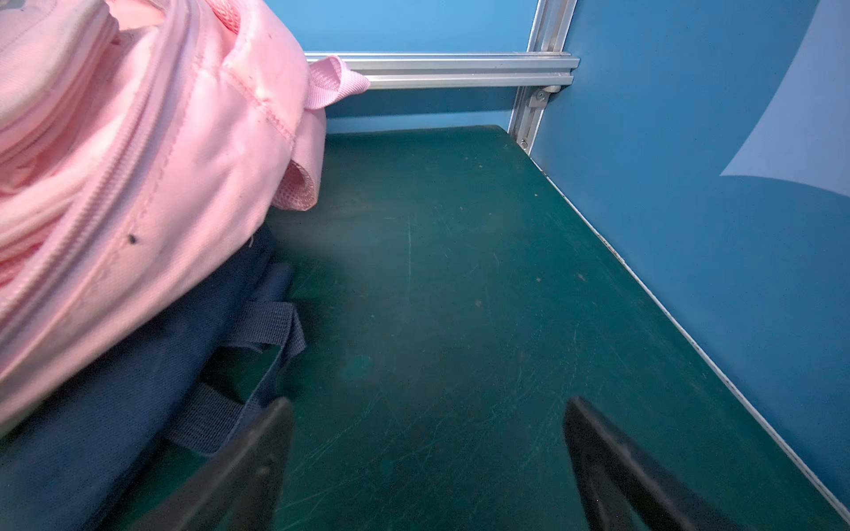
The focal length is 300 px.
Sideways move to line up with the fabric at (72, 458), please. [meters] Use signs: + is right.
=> -0.137
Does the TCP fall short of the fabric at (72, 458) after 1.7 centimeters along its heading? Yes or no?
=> No.
